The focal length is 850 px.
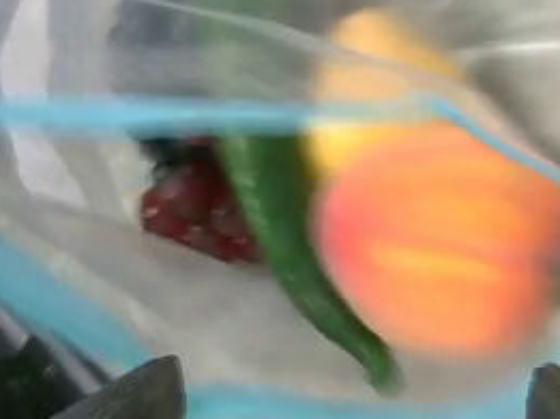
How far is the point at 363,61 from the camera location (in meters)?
0.299

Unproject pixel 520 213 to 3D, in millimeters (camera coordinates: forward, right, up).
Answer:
(239, 70, -1)

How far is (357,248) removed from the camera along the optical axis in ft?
0.806

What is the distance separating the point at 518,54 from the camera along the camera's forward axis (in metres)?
0.342

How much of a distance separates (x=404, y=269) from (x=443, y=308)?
0.016 m

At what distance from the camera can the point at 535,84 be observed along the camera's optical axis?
1.106ft

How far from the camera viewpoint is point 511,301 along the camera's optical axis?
24.0cm

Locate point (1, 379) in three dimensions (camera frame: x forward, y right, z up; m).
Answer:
(0.521, -0.166, -0.103)

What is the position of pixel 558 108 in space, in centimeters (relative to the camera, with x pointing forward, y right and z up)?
(33.1, 11.2, 4.0)

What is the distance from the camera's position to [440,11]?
36.3 centimetres

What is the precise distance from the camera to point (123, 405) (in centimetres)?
12.1

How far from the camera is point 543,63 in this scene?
1.097 ft

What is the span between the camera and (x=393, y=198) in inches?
9.52
